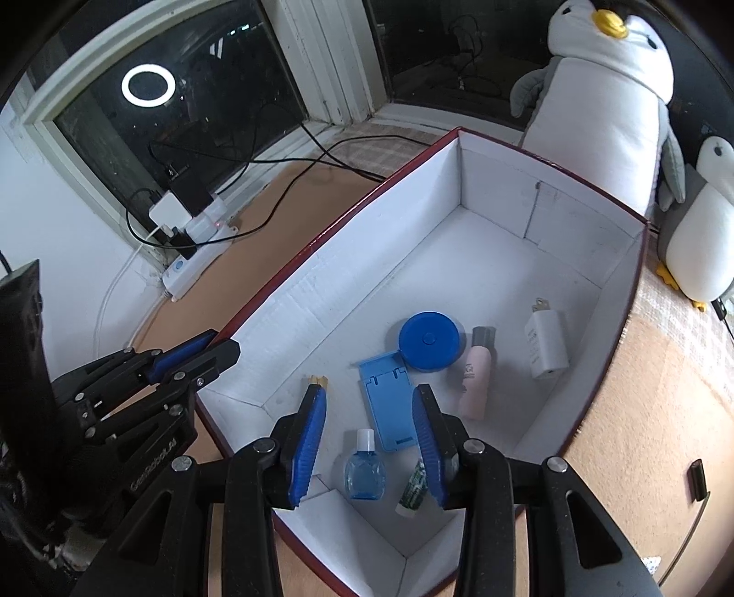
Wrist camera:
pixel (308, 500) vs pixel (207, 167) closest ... pixel (308, 500)
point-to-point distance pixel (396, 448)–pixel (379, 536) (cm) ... 7.3
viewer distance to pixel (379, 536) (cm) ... 16.6
